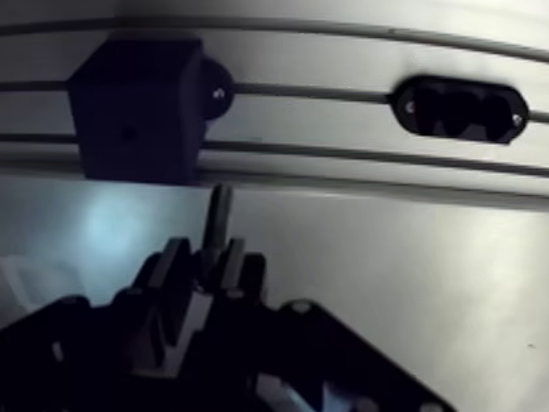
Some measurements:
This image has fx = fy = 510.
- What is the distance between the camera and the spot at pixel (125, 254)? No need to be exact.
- 458 mm.
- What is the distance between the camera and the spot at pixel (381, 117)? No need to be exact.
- 361 mm.
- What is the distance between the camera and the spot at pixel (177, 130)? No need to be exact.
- 302 mm.
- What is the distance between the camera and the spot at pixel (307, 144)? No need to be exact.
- 381 mm.
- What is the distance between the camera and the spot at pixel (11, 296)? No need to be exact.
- 522 mm.
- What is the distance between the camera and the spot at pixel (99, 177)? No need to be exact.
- 329 mm.
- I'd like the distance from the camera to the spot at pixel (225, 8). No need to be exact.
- 320 mm.
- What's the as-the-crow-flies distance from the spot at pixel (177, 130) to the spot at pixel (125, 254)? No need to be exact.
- 198 mm.
